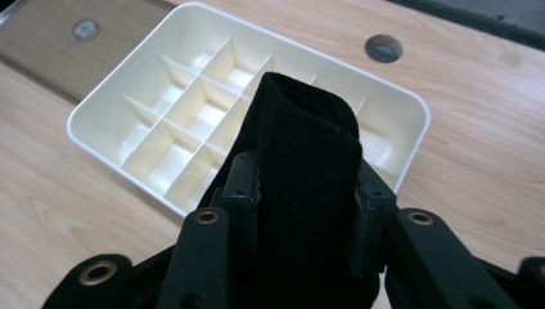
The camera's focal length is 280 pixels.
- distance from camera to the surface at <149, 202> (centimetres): 30.6
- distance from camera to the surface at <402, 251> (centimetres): 6.3
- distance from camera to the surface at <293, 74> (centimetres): 31.6
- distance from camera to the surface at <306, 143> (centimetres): 8.0
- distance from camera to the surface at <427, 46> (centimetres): 36.6
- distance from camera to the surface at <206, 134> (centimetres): 33.2
